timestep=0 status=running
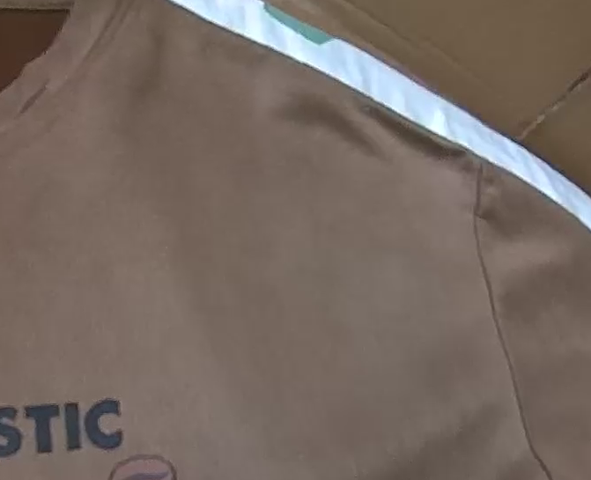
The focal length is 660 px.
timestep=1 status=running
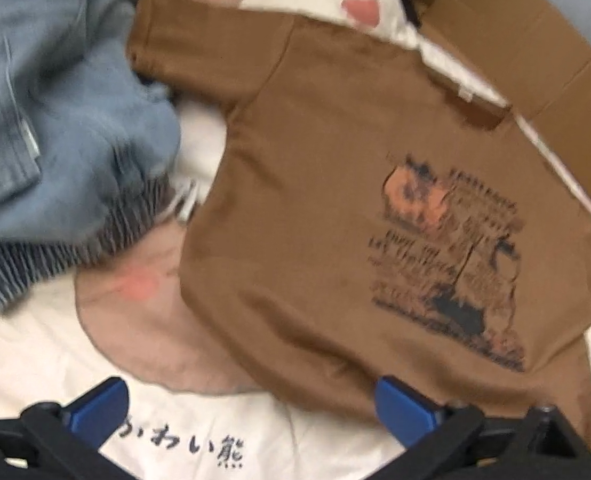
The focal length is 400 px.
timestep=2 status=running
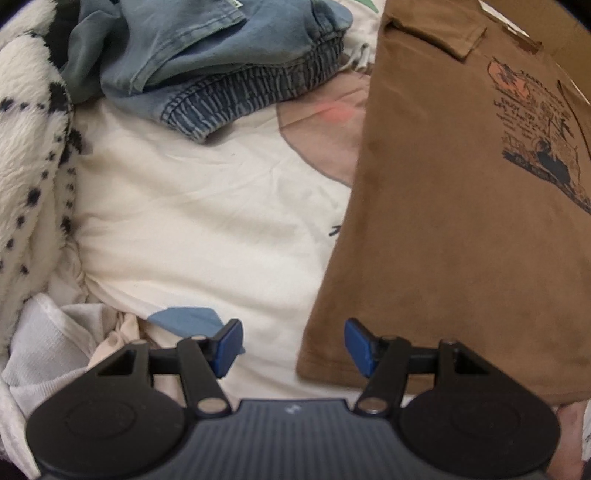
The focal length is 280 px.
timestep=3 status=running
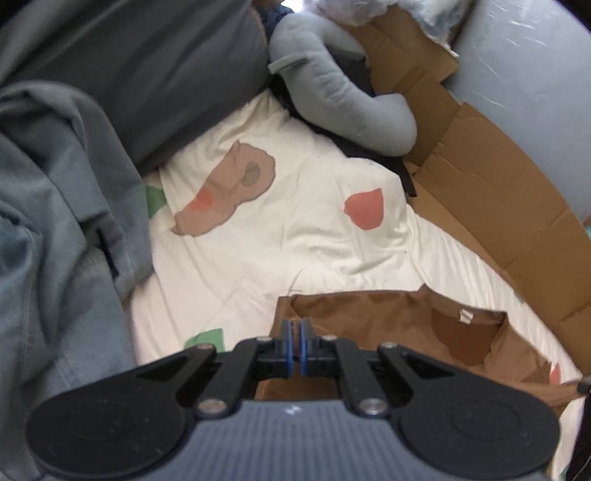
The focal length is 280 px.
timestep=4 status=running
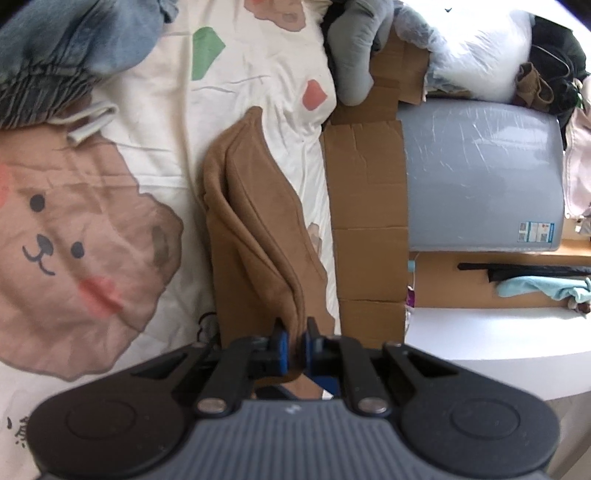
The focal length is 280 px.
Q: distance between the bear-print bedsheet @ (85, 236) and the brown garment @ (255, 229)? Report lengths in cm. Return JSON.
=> {"result_cm": 11.6}
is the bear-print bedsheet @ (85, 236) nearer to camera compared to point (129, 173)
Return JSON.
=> {"result": true}
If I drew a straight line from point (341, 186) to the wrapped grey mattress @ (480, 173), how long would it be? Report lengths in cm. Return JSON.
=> {"result_cm": 41.1}
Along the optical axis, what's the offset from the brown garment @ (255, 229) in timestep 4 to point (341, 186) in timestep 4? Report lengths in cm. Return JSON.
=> {"result_cm": 55.6}
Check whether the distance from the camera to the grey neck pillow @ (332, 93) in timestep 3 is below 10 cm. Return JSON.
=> {"result": false}
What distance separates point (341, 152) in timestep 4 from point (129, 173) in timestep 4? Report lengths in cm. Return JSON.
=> {"result_cm": 63.5}
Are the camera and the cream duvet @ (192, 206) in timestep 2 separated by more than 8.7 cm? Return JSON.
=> {"result": true}
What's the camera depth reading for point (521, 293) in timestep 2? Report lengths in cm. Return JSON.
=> {"result_cm": 18.5}
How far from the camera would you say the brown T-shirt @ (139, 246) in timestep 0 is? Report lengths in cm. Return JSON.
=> {"result_cm": 21.3}
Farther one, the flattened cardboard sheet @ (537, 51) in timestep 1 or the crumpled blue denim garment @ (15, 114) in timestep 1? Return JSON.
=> {"result": "flattened cardboard sheet"}
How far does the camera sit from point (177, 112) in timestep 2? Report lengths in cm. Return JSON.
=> {"result_cm": 18.3}
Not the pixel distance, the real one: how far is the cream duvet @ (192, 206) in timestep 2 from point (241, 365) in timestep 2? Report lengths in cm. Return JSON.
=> {"result_cm": 12.0}
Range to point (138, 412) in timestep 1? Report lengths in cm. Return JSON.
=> {"result_cm": 24.3}
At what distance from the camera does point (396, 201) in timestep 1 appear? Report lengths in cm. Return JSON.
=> {"result_cm": 39.0}
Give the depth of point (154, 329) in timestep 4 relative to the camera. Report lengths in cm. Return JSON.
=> {"result_cm": 19.4}
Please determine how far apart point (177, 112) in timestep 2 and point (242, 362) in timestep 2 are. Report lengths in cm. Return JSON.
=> {"result_cm": 19.9}
